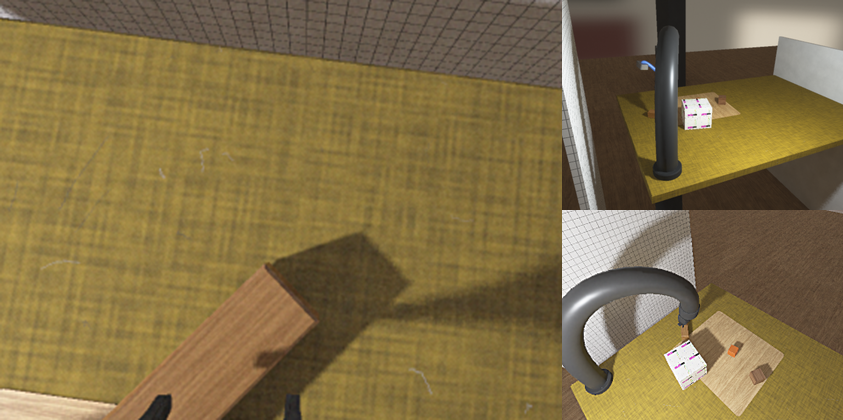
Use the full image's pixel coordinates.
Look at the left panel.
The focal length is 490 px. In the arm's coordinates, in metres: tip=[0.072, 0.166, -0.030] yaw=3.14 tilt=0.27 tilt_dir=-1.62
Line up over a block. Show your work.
Block: pixel (217, 367)
Going straight down, the gripper lands at: (237, 384)
Error right in the picture ≈ -0.008 m
Error up in the picture ≈ 0.006 m
Picture right, in the arm's axes = (cos(yaw), sin(yaw)) = (cos(3.14), sin(3.14)) = (-1.000, 0.002)
Picture up, in the arm's axes = (-sin(yaw), cos(yaw)) = (-0.002, -1.000)
Move = error right * picture right + error up * picture up = -0.008 * (-1.000, 0.002) + 0.006 * (-0.002, -1.000) = (0.008, -0.006) m
Target = tip + move = (0.072, 0.166) + (0.008, -0.006) = (0.080, 0.160) m
Length of the move = sqrt(0.008^2 + (-0.006)^2) = 0.010 m
Already lined up (within 0.02 m)? 0.010 < 0.02, so yes
